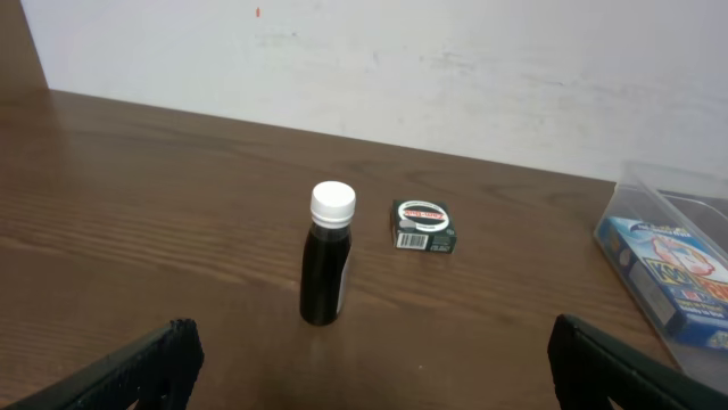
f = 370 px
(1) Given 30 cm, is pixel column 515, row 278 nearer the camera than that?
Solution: No
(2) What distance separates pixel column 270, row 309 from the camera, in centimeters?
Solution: Around 30.0 cm.
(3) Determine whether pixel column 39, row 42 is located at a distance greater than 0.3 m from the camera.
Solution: Yes
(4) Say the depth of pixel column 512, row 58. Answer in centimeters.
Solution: 52.6 cm from the camera.
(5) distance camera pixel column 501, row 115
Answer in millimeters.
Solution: Close to 572 mm.
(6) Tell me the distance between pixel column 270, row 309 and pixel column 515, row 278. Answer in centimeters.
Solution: Estimated: 24.3 cm.
